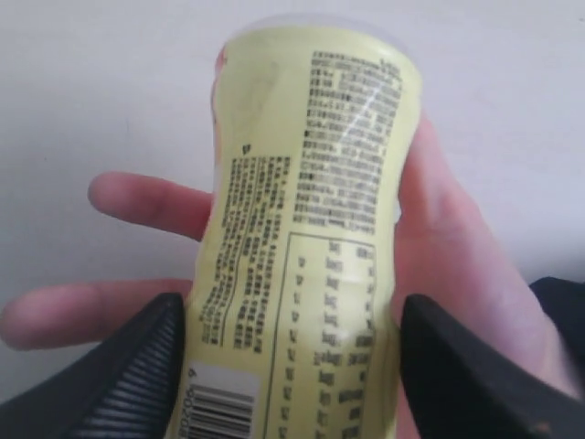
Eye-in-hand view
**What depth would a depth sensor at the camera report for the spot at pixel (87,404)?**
Approximately 6.8 cm

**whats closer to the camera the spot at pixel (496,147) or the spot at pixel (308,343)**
The spot at pixel (308,343)

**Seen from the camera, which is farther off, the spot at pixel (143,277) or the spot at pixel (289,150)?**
The spot at pixel (143,277)

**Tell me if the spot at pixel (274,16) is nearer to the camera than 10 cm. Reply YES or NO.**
NO

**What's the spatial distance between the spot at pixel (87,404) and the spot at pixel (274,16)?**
Approximately 24.0 cm

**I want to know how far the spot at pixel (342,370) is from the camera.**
Approximately 8.9 cm

